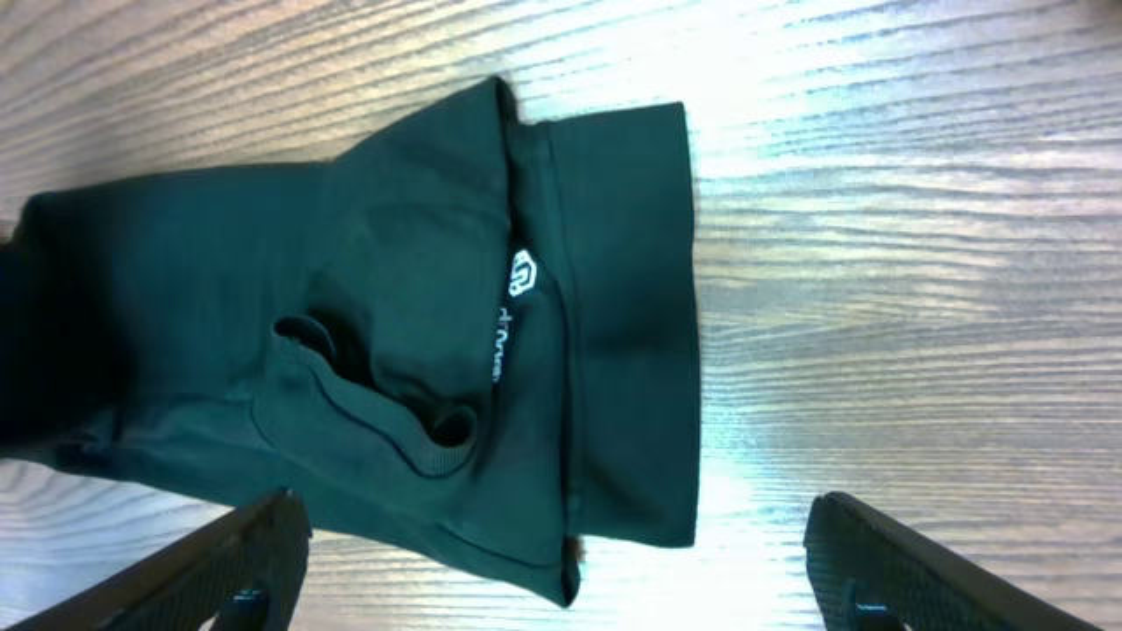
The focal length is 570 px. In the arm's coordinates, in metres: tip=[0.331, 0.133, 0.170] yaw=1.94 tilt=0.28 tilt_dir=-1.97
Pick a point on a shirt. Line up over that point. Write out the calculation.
Shirt: pixel (405, 333)
Where the gripper would land: (634, 302)
Offset right in the image ~ -0.090 m
Offset up in the image ~ -0.008 m
Image right, in the arm's axes = (cos(yaw), sin(yaw)) = (cos(1.94), sin(1.94)) = (-0.361, 0.933)
Image up, in the arm's axes = (-sin(yaw), cos(yaw)) = (-0.933, -0.361)
Move = offset right * image right + offset up * image up = -0.090 * (-0.361, 0.933) + (-0.008) * (-0.933, -0.361) = (0.040, -0.081) m
Target = tip + move = (0.331, 0.133) + (0.040, -0.081) = (0.371, 0.052) m
Distance to move = sqrt(0.040**2 + (-0.081)**2) = 0.090 m
Lined up to begin with (within 0.02 m)? 0.090 >= 0.02, so no
